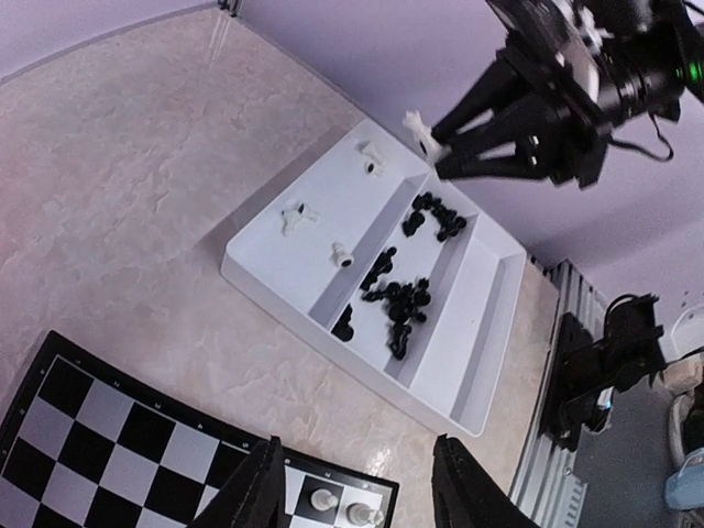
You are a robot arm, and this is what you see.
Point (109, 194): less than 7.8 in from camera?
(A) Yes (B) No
(B) No
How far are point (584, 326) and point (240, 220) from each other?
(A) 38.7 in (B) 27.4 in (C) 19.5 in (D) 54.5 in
(C) 19.5 in
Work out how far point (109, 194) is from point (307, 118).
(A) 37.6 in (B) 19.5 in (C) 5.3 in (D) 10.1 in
(D) 10.1 in
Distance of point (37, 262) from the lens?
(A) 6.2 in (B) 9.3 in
(B) 9.3 in
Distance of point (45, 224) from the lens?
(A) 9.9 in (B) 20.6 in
(A) 9.9 in
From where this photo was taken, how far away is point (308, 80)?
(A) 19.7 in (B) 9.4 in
(A) 19.7 in
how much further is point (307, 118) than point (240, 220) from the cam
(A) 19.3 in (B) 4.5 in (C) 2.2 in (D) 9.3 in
(B) 4.5 in
